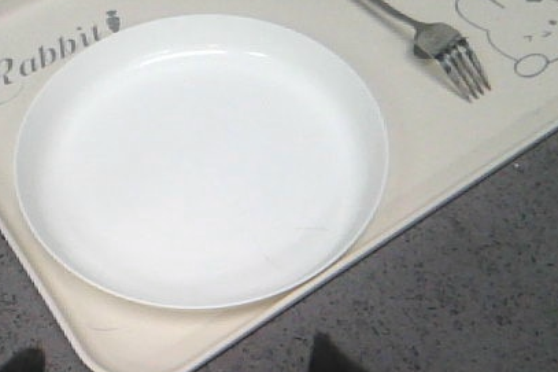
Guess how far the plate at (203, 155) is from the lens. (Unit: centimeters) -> It's roughly 35 centimeters from the lens.
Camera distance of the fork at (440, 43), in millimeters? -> 366 millimeters or so.
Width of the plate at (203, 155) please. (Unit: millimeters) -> It measures about 183 millimeters.
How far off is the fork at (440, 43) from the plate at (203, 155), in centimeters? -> The distance is about 14 centimeters.
